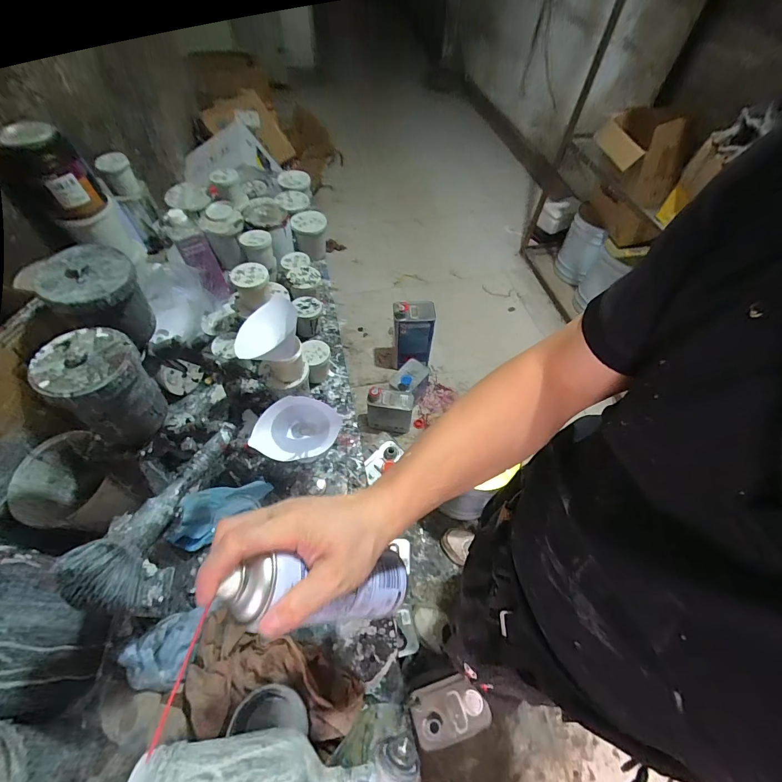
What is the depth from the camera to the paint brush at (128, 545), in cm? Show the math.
Opposite edges: (53, 579), (234, 432)
True span parallel to the image plane ≈ 27.2 cm
Span in pixels = √((234 − 53)² + (579 − 432)²) = 233 px
Focal length ≈ 380 px
Distance from the camera = focal length × true span / span in pixels = 380 × 27.2 / 233 = 44.4 cm
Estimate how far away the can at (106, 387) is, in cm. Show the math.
Opposite edges: (41, 347), (162, 427)
True span parallel to the image plane ≈ 17.6 cm
Span in pixels = √((162 − 41)² + (427 − 347)²) = 145 px
Distance from the camera = focal length × true span / span in pixels = 380 × 17.6 / 145 = 46.1 cm
